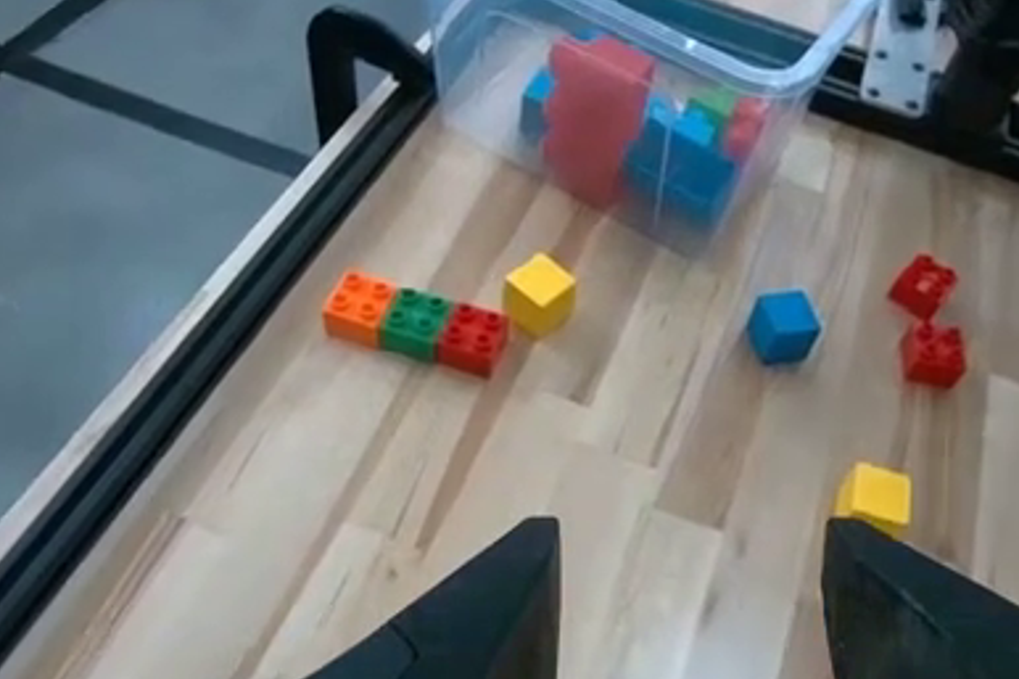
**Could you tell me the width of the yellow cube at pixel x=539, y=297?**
Around 4.0 centimetres.

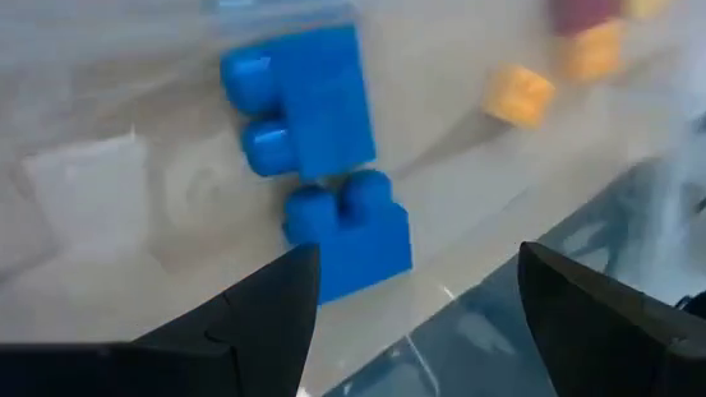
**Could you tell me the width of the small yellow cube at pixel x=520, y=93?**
Around 3.7 centimetres.

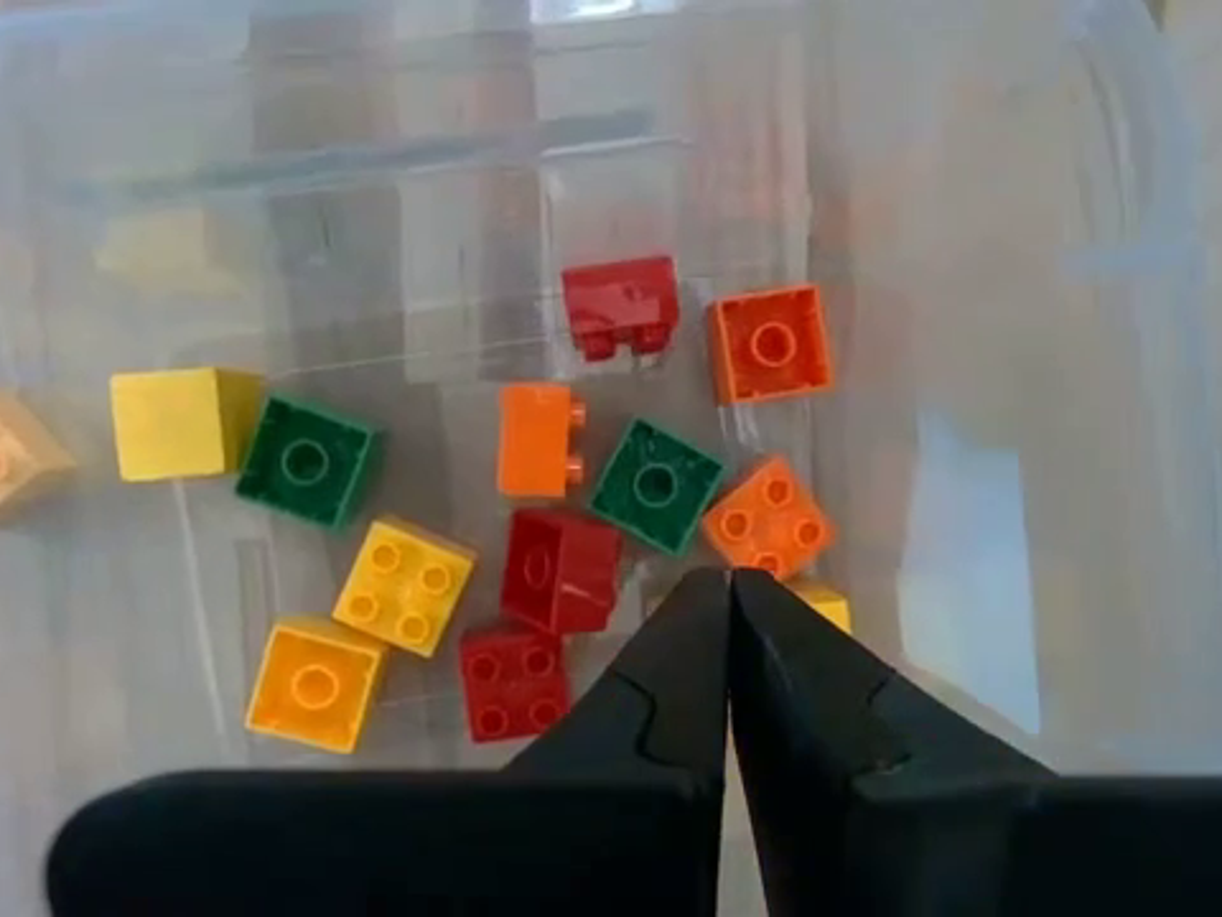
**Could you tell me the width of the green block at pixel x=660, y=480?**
Around 3.2 centimetres.

